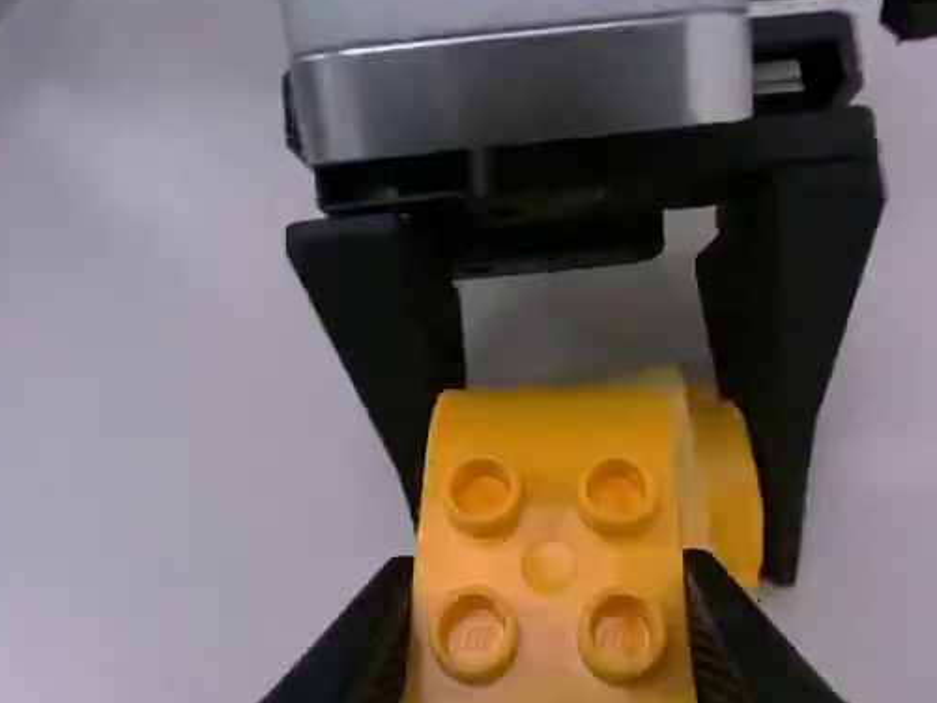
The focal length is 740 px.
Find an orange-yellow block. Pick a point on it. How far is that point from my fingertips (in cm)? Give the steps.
Where the fingertips would meet: pixel (555, 595), depth ~ 9.5 cm
Orange-yellow block: pixel (550, 634), depth ~ 8.0 cm
Forward = object depth - fingertip depth = 8.0 - 9.5 = -1.5 cm
Right of the fingertips ~ -0.1 cm
Down from the fingertips ~ -0.1 cm
Distance = sqrt(forward**2 + right**2 + down**2) = sqrt((-1.5)**2 + (-0.1)**2 + (-0.1)**2) = 1.5 cm
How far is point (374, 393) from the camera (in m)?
0.127
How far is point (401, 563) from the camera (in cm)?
8.8
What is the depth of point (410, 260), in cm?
12.2
